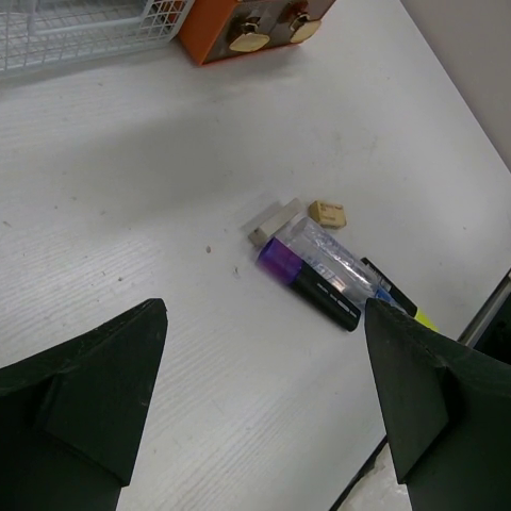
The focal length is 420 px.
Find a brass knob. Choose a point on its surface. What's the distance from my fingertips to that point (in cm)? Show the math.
Where the fingertips would meet: at (262, 307), depth ≈ 14.9 cm
Brass knob: at (248, 42), depth ≈ 37.3 cm
Ahead = object depth − fingertip depth = 37.3 − 14.9 = 22.4 cm
Right of the fingertips ≈ -2.1 cm
Down from the fingertips ≈ -21.4 cm
Distance = √(ahead² + right² + down²) = √(22.4² + (-2.1)² + (-21.4)²) = 31.1 cm
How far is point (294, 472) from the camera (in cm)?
29.4
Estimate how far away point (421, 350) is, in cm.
9.2
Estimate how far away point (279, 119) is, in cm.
41.4
